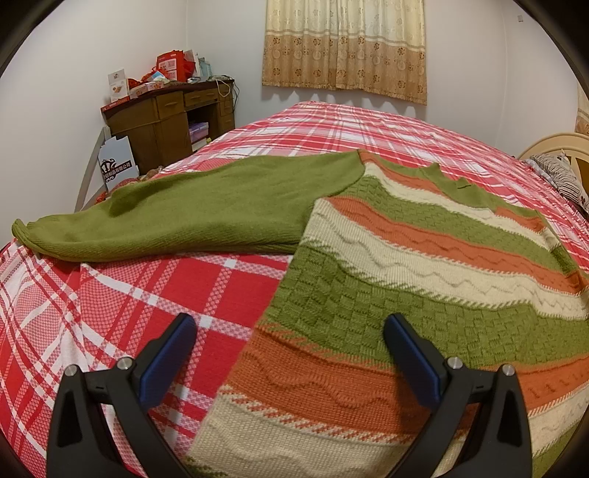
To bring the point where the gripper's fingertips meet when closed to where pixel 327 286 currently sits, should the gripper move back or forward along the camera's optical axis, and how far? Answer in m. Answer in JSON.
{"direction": "back", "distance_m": 0.024}

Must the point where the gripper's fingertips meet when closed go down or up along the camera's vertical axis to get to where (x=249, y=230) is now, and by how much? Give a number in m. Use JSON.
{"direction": "up", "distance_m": 0.047}

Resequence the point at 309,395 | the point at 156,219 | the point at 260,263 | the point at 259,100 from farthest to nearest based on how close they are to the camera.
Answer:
1. the point at 259,100
2. the point at 156,219
3. the point at 260,263
4. the point at 309,395

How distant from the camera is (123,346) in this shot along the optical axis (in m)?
0.08

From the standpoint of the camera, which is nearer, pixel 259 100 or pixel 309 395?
pixel 309 395

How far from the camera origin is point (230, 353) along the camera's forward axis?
3.66 inches

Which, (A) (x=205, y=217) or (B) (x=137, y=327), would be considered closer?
(B) (x=137, y=327)

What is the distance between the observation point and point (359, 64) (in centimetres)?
132.9

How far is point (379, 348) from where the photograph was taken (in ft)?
0.30

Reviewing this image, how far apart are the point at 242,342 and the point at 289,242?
0.07 meters

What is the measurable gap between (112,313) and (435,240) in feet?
0.74

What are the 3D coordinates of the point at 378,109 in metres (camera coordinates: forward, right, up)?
(1.624, 0.828, 1.284)

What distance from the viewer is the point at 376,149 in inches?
12.87

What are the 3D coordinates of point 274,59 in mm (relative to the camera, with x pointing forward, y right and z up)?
(1480, -114, 1724)

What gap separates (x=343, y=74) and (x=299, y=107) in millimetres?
1167

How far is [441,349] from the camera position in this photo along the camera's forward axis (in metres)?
0.09

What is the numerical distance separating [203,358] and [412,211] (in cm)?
19.2

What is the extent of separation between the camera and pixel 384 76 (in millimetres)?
1358

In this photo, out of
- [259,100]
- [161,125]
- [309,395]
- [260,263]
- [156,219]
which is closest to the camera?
[309,395]

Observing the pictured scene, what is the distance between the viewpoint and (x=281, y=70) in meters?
1.54

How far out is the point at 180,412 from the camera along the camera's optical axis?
0.230ft

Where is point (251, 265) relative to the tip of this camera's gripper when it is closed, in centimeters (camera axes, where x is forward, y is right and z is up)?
(0.1, -2.1, 2.6)

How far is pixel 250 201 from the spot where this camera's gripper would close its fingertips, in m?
0.09

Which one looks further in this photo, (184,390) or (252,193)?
(252,193)

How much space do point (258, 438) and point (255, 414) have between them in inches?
0.43

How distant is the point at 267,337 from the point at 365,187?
15.0 cm

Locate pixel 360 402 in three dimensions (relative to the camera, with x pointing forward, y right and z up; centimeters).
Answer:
(7.4, 3.0, -6.3)
